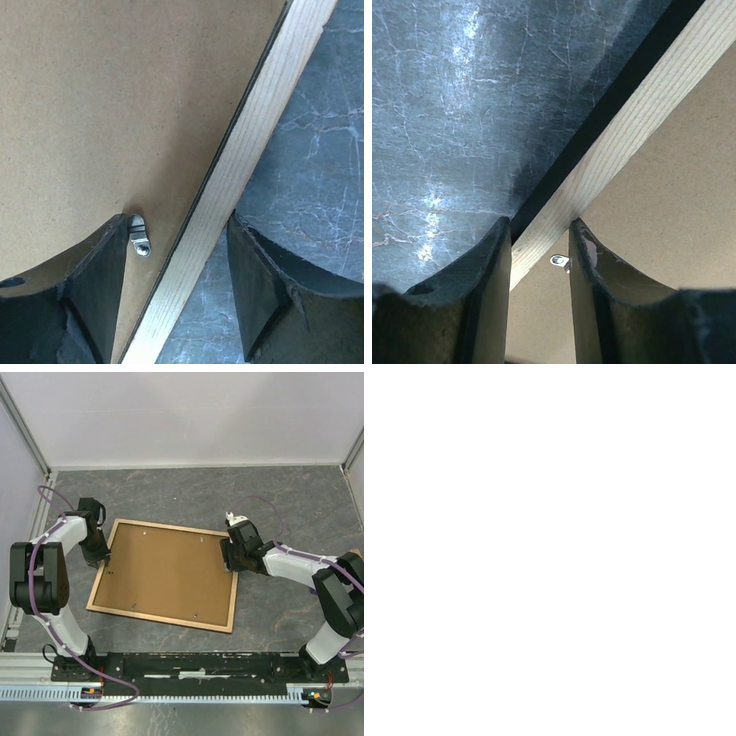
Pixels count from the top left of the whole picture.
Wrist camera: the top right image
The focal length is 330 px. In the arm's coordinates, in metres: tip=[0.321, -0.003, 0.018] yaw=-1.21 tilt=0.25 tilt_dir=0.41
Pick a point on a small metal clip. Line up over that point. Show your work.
Small metal clip: at (560, 260)
Spot straight below the gripper: (540, 223)
Gap right in the picture ~ 0.010 m
Gap up in the picture ~ -0.035 m
Picture right, in the arm's axes = (cos(yaw), sin(yaw)) = (cos(-1.21), sin(-1.21)) = (0.353, -0.936)
Picture up, in the arm's axes = (-sin(yaw), cos(yaw)) = (0.936, 0.353)
Move = gap right * picture right + gap up * picture up = 0.010 * (0.353, -0.936) + (-0.035) * (0.936, 0.353) = (-0.029, -0.022) m
Target = tip + move = (0.321, -0.003) + (-0.029, -0.022) = (0.292, -0.025) m
Distance to move = sqrt((-0.029)**2 + (-0.022)**2) = 0.036 m
Lined up before the move (within 0.02 m)? 0.036 >= 0.02, so no
